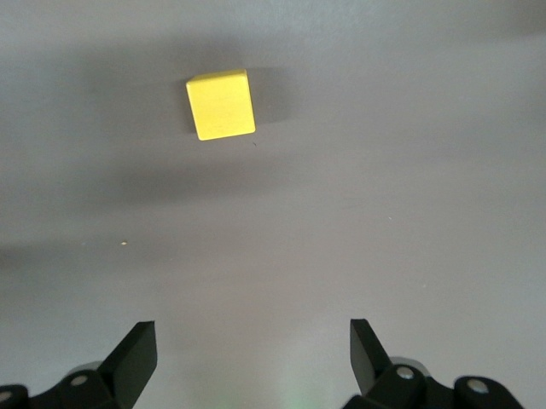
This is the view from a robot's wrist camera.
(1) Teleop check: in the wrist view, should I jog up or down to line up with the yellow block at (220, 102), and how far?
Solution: The yellow block at (220, 102) is 13.2 cm up.
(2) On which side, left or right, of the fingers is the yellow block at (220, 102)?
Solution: From what I can see, left.
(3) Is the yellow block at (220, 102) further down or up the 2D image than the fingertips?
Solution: The yellow block at (220, 102) is further up in the 2D image.
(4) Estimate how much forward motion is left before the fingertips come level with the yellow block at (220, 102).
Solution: 12.9 cm from the fingertips.
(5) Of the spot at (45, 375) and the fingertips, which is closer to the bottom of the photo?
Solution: The spot at (45, 375) is nearer the bottom of the photo than the fingertips.
